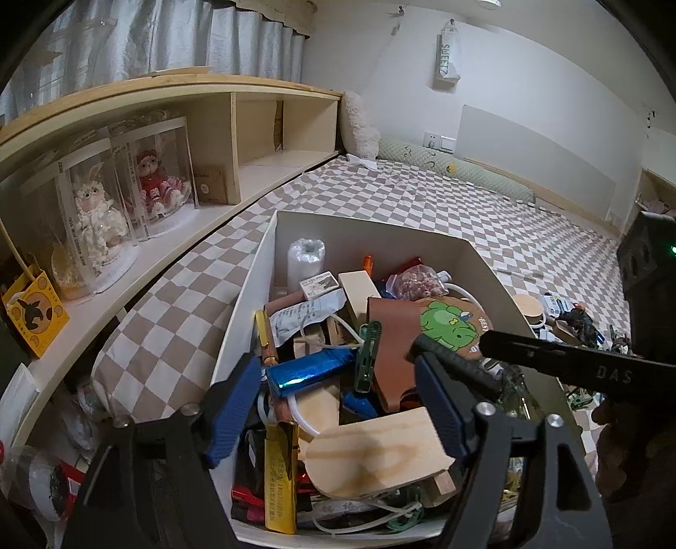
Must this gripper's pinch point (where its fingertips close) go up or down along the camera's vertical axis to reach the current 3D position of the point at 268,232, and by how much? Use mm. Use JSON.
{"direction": "up", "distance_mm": 95}

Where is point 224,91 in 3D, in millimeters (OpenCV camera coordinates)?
(-201, -358, 334)

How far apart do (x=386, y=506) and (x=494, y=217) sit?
92.5 centimetres

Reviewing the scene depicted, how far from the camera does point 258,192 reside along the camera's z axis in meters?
0.585

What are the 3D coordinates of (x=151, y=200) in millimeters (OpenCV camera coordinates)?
(-352, -171, 383)

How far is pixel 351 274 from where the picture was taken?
294 millimetres

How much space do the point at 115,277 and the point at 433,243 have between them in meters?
0.475

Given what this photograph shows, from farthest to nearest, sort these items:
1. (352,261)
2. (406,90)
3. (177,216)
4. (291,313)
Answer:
(406,90)
(177,216)
(352,261)
(291,313)

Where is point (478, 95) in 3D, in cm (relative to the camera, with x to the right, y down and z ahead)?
(72.9, -99.5, 89.6)

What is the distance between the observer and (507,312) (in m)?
0.234

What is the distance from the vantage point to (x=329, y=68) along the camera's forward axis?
1.023 m

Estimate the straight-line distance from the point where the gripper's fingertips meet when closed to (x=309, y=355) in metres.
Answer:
0.062

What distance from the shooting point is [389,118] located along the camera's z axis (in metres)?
1.135

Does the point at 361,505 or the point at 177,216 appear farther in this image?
the point at 177,216

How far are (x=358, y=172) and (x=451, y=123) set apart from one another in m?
0.696

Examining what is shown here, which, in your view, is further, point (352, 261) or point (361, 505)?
point (352, 261)

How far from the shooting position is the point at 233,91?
0.354 m

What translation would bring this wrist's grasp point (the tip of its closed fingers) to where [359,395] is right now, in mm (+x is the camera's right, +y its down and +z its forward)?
(17, 40, 43)

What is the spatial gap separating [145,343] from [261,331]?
174 millimetres

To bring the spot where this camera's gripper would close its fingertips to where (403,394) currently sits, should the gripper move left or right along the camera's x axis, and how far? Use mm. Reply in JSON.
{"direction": "right", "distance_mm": 45}

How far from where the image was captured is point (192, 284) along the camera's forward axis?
340mm

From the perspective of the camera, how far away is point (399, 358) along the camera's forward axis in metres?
0.182

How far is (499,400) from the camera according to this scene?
15.7 cm

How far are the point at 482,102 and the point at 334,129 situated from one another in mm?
808

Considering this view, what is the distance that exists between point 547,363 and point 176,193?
1.909 feet

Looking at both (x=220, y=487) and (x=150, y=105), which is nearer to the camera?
(x=220, y=487)

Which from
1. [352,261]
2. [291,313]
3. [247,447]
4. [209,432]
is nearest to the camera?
[209,432]
